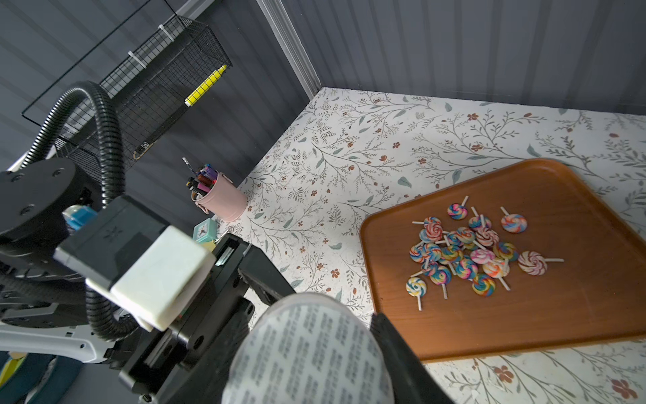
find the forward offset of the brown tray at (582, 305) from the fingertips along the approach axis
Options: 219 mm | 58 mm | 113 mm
113 mm
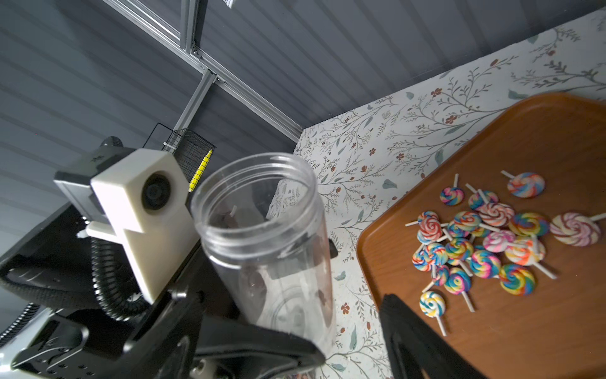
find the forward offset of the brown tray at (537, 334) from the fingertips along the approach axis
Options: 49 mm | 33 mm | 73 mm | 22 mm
49 mm
